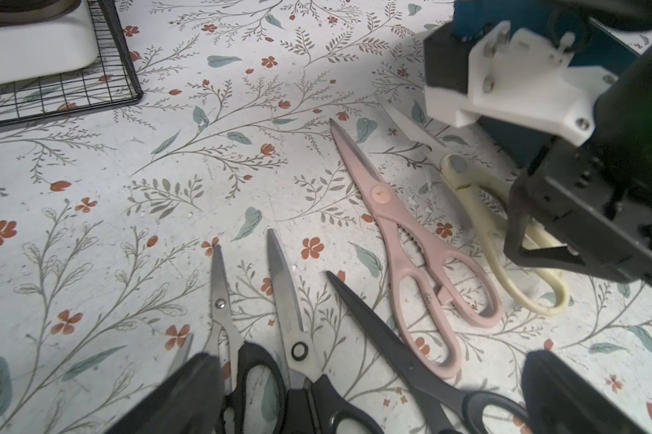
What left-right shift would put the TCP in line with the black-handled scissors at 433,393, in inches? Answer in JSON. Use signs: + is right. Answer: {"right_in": 1.5}
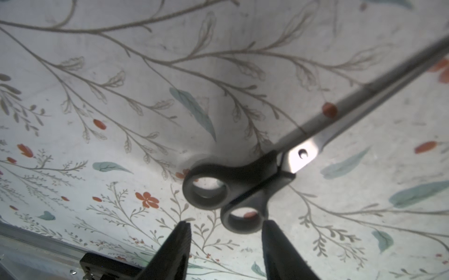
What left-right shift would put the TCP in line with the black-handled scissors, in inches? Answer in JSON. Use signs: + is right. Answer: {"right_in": 0.6}
